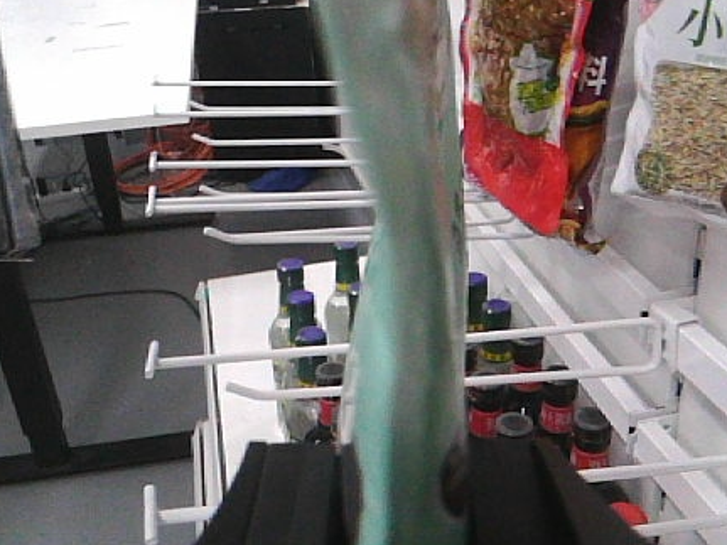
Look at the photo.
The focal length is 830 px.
Question: How much distance separates the camera from the point at (x=608, y=291)? Round it.
Answer: 62 cm

Question: Find the depth of the point at (x=117, y=324). Round it.
Answer: 246 cm

Question: Work out how far the point at (x=648, y=373) is from the camera's viewpoint. Round it.
Answer: 61 cm

Question: camera to the point at (x=518, y=473) distance pls
Round it.
Answer: 10 cm

Question: Give the depth of the point at (x=393, y=309) relative to the camera. Round it.
Answer: 8 cm

